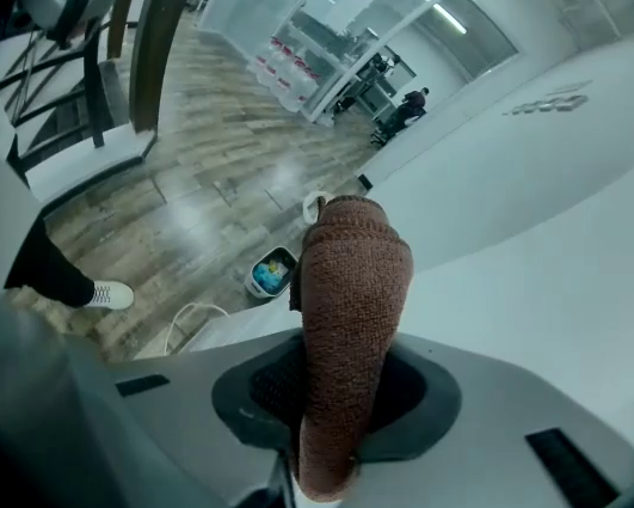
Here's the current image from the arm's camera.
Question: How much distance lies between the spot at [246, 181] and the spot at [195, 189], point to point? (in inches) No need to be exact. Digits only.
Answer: 14

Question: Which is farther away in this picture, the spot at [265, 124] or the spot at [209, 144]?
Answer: spot at [265, 124]

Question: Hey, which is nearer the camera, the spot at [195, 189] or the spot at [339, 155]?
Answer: spot at [195, 189]

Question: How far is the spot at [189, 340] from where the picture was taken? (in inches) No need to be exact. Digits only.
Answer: 27

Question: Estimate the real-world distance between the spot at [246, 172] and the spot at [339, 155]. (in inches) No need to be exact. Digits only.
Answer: 52

